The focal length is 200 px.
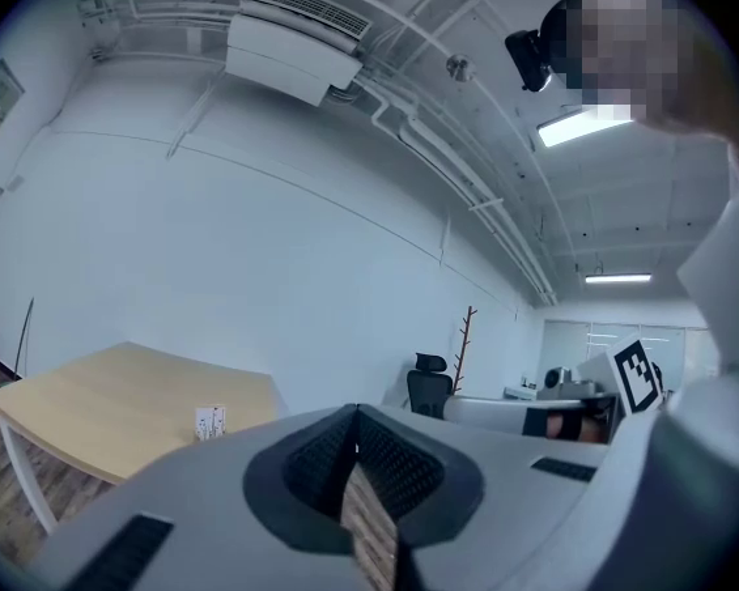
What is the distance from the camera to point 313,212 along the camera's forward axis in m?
1.321

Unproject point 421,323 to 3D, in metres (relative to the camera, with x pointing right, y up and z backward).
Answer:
(0.505, -0.268, -1.868)

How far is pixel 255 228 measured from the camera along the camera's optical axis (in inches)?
43.81

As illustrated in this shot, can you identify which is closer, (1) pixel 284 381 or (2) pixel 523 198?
(1) pixel 284 381

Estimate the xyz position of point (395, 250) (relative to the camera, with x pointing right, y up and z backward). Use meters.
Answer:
(0.230, 0.394, -1.710)

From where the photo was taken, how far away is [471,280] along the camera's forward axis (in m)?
2.356

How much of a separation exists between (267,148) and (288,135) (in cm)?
21.9

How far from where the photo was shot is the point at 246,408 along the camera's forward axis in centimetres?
65.7

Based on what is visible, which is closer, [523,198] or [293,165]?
[293,165]

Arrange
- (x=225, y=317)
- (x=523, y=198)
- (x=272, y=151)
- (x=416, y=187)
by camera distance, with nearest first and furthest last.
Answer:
1. (x=225, y=317)
2. (x=272, y=151)
3. (x=416, y=187)
4. (x=523, y=198)

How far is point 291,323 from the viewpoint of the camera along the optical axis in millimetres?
1229

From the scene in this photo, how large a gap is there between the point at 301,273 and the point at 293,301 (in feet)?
0.633

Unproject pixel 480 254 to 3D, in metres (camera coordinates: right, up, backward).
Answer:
(1.502, 0.564, -2.503)

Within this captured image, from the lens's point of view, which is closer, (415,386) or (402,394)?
(415,386)

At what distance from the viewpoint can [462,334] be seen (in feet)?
7.379

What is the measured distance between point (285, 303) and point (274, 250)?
0.359 metres

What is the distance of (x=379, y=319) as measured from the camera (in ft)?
5.280

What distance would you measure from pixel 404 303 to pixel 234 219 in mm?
1464

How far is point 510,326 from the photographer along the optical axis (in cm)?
311.7

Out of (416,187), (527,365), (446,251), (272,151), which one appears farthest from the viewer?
(527,365)

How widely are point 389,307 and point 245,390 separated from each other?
1.212 metres

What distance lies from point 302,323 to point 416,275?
112.2 centimetres

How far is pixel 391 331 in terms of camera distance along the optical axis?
1671mm
